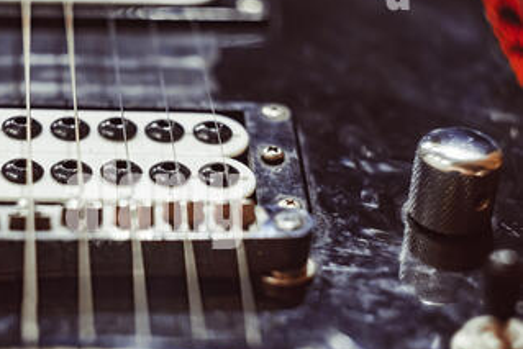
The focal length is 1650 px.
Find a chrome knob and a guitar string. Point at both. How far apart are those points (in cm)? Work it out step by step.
Chrome knob: at (454, 181), depth ≈ 33.3 cm
Guitar string: at (28, 194), depth ≈ 33.6 cm
Offset across the image ≈ 8.7 cm
Depth offset = 33.6 - 33.3 = 0.3 cm
Straight-line distance = sqrt(offset across the image^2 + depth offset^2) = sqrt(8.7^2 + 0.3^2) = 8.7 cm
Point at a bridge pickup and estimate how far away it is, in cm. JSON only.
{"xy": [105, 202], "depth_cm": 33.1}
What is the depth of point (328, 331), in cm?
31.9
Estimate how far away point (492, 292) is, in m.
0.312
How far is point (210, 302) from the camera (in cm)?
32.3
